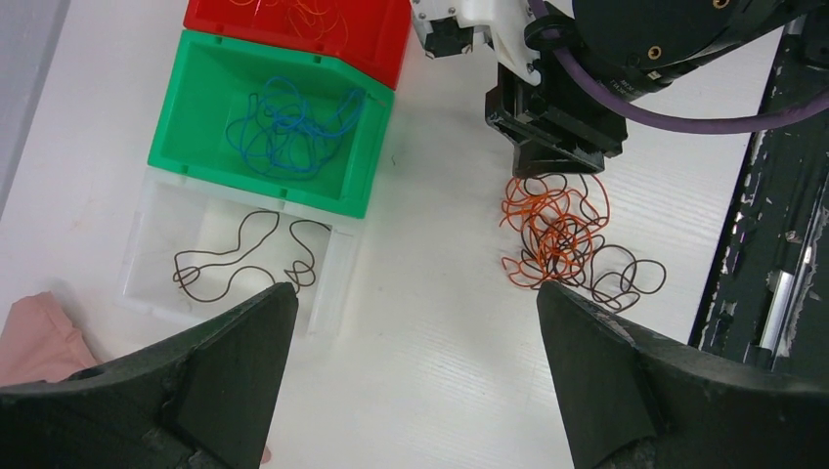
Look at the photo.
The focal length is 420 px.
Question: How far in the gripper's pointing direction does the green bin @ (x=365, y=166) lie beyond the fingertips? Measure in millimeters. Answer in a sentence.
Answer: To be level with the green bin @ (x=365, y=166), the gripper must still advance 208 mm.

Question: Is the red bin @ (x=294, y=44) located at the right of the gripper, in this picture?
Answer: No

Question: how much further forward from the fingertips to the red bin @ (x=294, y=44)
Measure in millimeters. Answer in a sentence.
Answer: The along-axis distance from the fingertips to the red bin @ (x=294, y=44) works out to 258 mm.

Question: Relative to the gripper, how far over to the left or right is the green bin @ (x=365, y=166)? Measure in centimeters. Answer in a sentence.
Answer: Lining my fingers up with the green bin @ (x=365, y=166) takes a sideways move of 4.7 cm left.

